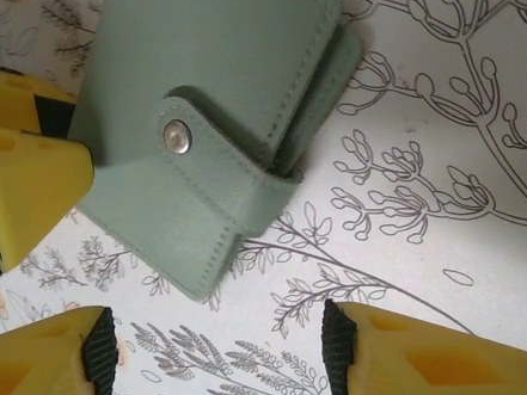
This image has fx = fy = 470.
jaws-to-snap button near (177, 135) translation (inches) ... 0.4 to the left, 0.7 up and 2.1 forward
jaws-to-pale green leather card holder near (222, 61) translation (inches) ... 0.1 to the right, 1.6 up and 2.2 forward
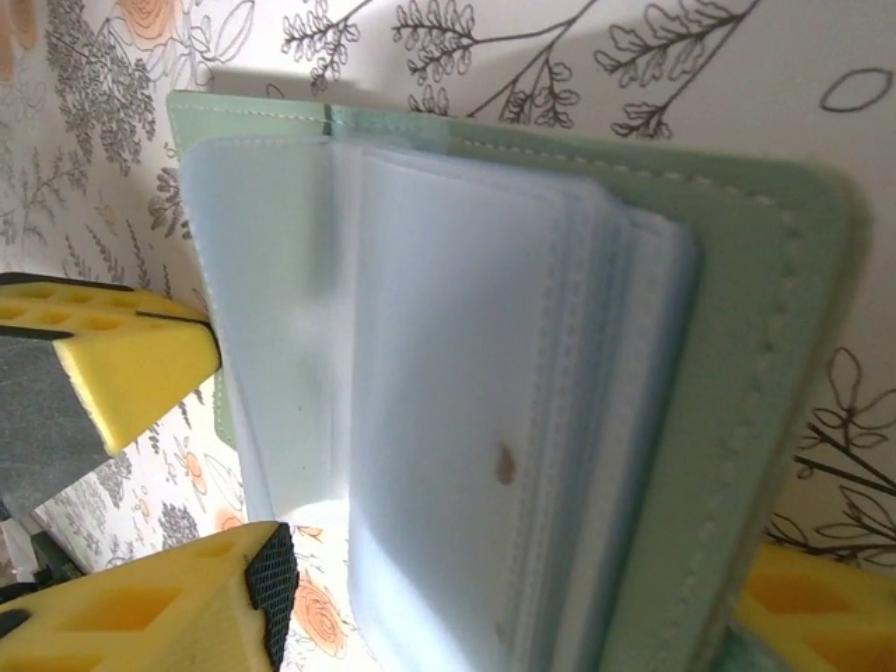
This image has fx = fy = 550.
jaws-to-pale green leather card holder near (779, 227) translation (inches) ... 1.4 to the right, 2.3 up and 0.4 back
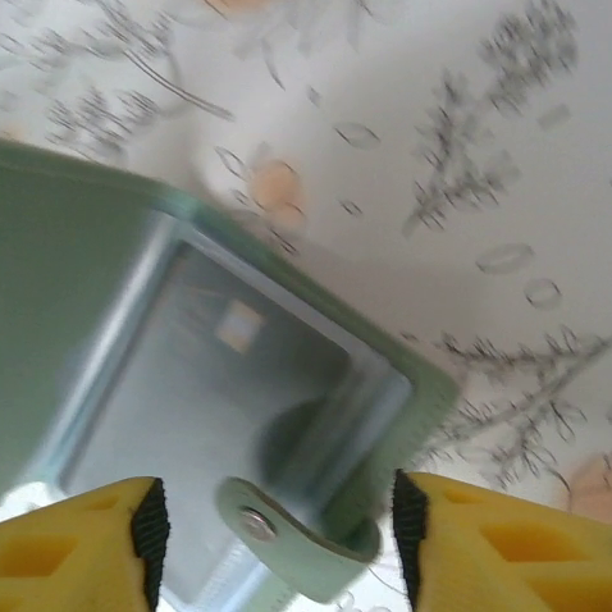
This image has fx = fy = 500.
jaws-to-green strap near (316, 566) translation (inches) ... 0.3 to the right, 1.2 down and 0.4 forward
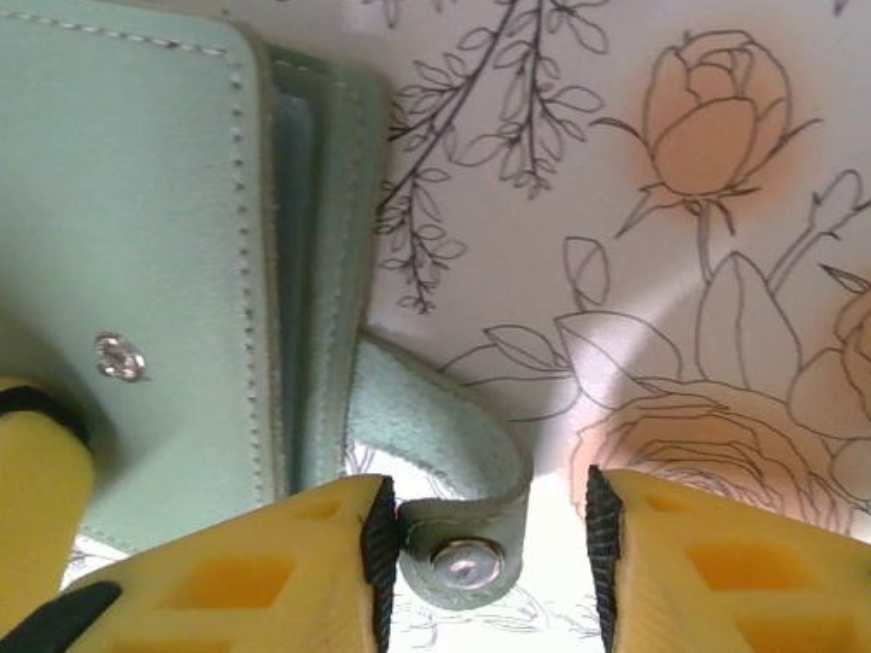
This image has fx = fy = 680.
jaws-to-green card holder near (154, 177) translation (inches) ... 1.6 to the left, 1.8 up and 0.3 forward
